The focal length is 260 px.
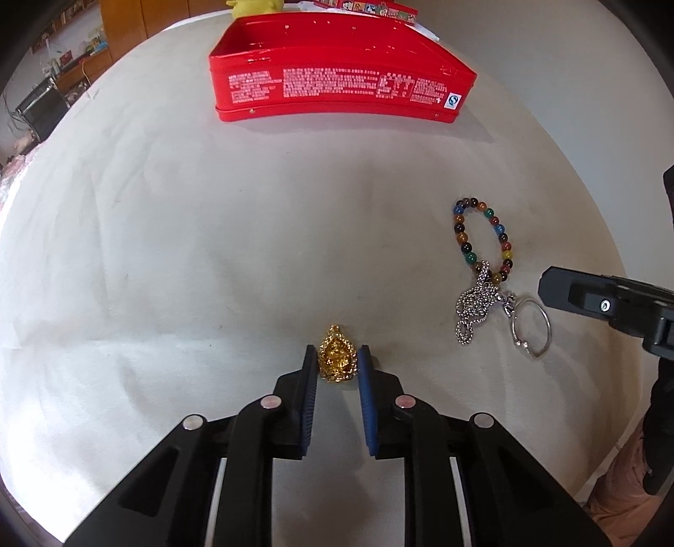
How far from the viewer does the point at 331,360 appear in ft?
0.40

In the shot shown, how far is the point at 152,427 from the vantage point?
0.10 meters

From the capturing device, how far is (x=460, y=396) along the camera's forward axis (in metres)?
0.13

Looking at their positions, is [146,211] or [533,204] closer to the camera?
[146,211]

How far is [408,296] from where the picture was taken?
0.14 m

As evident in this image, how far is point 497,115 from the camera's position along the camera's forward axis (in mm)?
266

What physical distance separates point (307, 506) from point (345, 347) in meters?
0.09

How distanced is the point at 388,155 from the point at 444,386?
0.557 ft

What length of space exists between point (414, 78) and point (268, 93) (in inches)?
5.06

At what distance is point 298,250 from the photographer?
0.14 meters

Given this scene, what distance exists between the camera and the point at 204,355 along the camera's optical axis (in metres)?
0.12

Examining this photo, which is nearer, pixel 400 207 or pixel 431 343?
pixel 431 343

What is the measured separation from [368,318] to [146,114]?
31.6 centimetres

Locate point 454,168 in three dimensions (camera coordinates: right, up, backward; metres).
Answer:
(0.102, 0.103, -0.192)

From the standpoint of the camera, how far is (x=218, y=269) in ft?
0.44

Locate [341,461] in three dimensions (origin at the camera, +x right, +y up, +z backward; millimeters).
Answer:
(2, -87, -107)

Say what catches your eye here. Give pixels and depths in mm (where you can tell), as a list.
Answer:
- gold pendant (335,361): 122 mm
- bunched silver chain (476,303)
- red tin (337,84): 170 mm
- multicoloured bead bracelet (463,244)
- key ring (543,324)

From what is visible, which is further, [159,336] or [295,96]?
[295,96]
